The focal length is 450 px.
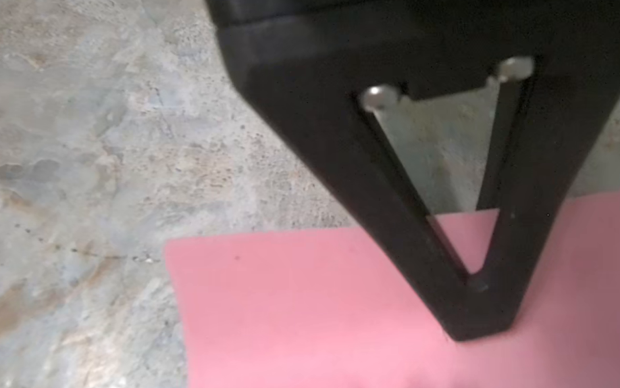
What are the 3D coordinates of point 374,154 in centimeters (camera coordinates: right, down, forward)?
(1.1, -0.6, 7.5)

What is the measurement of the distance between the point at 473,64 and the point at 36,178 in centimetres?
14.2

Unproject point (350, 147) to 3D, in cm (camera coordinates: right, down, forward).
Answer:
(0.7, -0.7, 7.4)

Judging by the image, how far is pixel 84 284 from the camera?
0.452ft

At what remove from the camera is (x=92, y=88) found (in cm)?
17.8

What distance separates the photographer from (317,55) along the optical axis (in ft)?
0.204

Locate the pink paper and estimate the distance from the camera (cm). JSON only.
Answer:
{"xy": [302, 335], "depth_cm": 11.3}

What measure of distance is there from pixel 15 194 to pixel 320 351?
10.4 cm

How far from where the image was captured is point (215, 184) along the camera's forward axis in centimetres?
14.8

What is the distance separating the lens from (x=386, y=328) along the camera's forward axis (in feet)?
0.358

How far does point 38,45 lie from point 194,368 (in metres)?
0.137

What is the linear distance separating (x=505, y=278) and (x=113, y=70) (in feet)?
0.499

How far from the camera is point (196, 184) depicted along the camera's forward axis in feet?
0.492

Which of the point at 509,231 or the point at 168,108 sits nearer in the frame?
the point at 509,231

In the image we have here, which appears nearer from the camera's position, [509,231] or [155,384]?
[509,231]

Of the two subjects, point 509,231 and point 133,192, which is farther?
point 133,192

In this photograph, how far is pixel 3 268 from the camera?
144 mm

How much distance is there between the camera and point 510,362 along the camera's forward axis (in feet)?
0.326
